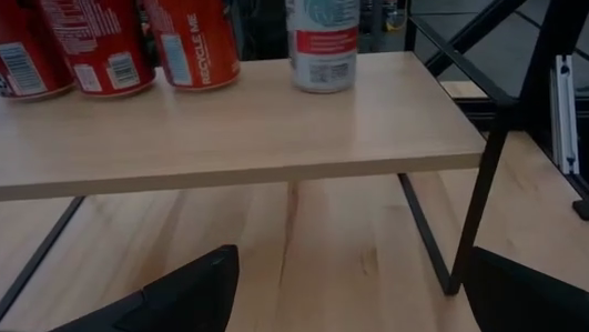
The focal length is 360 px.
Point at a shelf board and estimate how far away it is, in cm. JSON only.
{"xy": [253, 132], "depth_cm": 25.5}
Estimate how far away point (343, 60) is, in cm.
28.5
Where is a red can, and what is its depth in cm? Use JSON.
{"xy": [19, 60], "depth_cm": 28.3}
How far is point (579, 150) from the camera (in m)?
0.509
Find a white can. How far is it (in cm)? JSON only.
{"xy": [322, 19], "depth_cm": 26.0}
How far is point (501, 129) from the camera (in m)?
0.212
